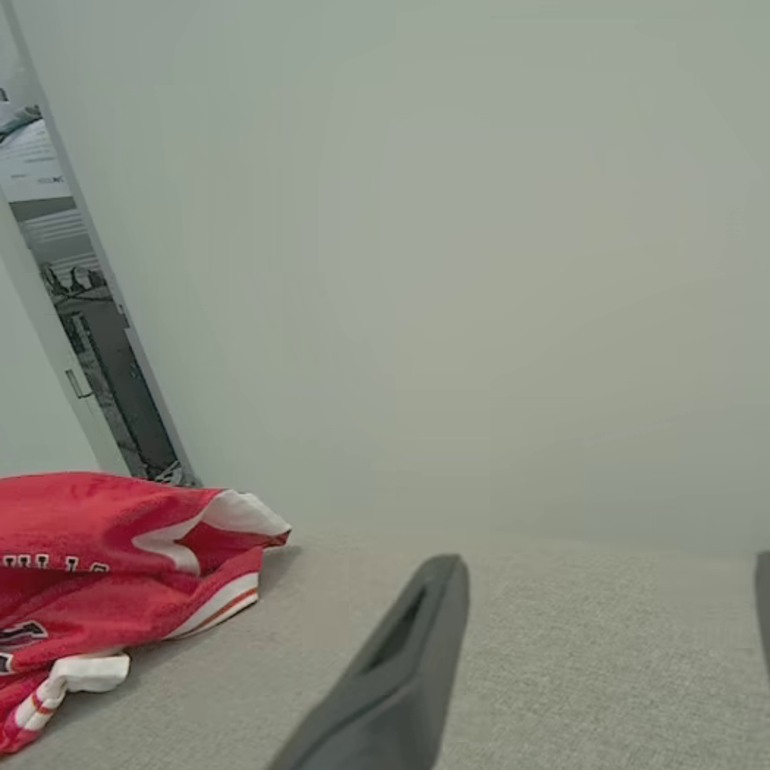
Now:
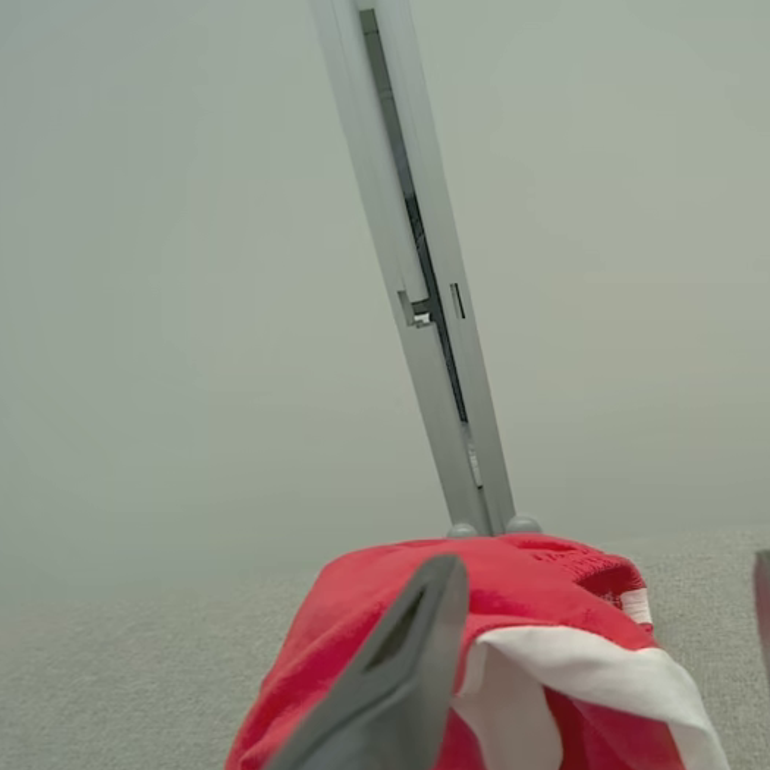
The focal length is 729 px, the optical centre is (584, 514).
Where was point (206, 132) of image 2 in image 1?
[633, 39]
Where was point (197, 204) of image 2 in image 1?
[608, 122]
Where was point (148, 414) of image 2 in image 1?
[515, 343]
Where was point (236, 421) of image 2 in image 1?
[599, 362]
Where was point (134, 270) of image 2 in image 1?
[530, 191]
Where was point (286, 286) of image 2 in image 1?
[684, 220]
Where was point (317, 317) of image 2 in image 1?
[710, 258]
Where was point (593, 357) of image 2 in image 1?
out of view
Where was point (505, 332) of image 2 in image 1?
out of view
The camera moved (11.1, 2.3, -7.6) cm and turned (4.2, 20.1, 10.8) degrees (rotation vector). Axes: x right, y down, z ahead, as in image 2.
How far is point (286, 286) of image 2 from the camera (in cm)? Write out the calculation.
In image 1: (684, 220)
Lens distortion: small
Corrected for the turn = (684, 220) rotated by (-4.2, -20.1, -10.8) degrees = (375, 285)
Disparity in x = 375 - 286 = 89 px
Pixels from centre = 375 - 584 = -209 px
Depth = (focal length * move right - pixels from centre * move ahead) / disparity = (729 * 11.1 - (-209) * (-7.6)) / 89 = (8091.9 - 1588.4) / 89 = 6503.5 / 89 = 73.1 cm
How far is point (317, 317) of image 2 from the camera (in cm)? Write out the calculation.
In image 1: (710, 258)
Lens distortion: small
Corrected for the turn = (710, 258) rotated by (-4.2, -20.1, -10.8) degrees = (408, 319)
Disparity in x = 408 - 317 = 91 px
Pixels from centre = 408 - 584 = -176 px
Depth = (focal length * move right - pixels from centre * move ahead) / disparity = (729 * 11.1 - (-176) * (-7.6)) / 91 = (8091.9 - 1337.6) / 91 = 6754.3 / 91 = 74.2 cm
